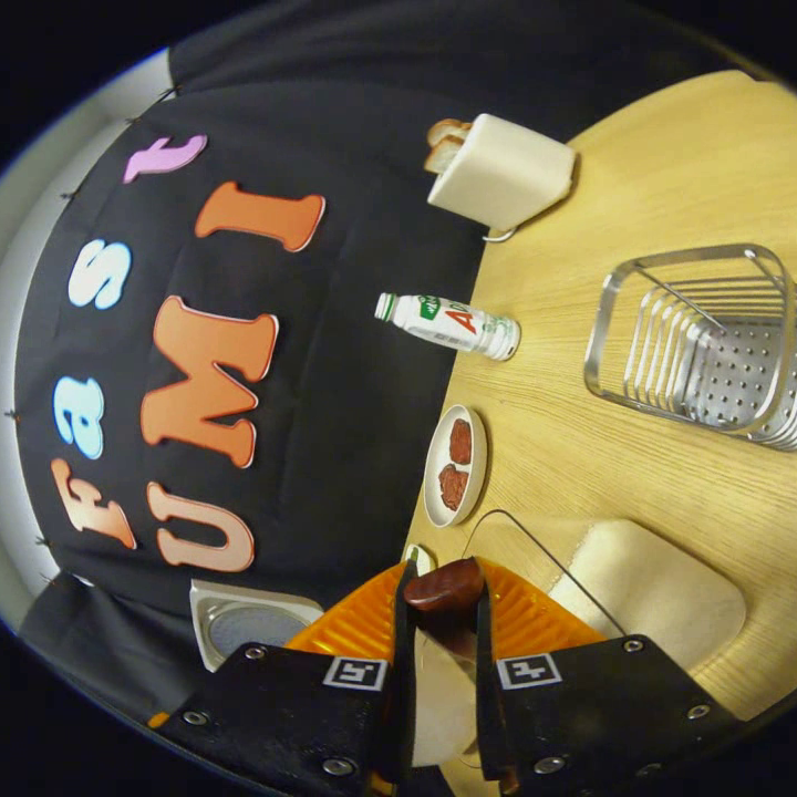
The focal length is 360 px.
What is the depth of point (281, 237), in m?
0.68
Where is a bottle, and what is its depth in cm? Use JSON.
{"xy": [437, 319], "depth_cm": 39.6}
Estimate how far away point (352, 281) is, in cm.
74.2
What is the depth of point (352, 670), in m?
0.06
